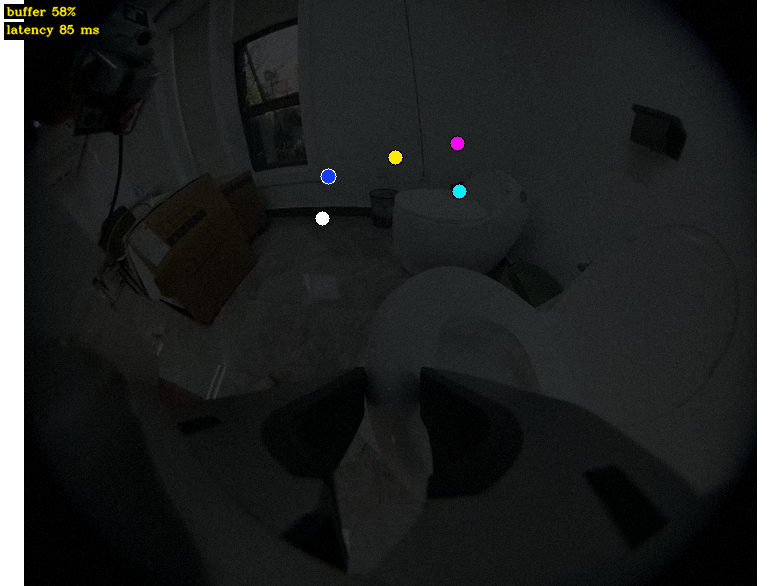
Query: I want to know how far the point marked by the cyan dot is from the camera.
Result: 0.89 m
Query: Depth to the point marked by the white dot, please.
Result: 1.56 m
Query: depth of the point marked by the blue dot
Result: 1.32 m
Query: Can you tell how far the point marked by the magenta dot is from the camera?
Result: 1.06 m
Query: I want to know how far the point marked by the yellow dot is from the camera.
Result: 1.20 m
